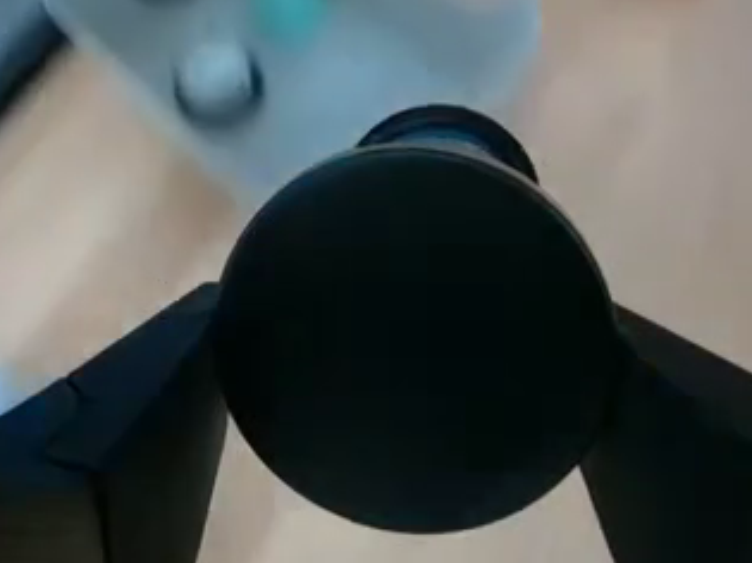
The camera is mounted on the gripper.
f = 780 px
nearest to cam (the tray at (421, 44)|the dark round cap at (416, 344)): the dark round cap
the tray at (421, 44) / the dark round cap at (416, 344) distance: 12.4 inches
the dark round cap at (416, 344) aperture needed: 1.8 inches
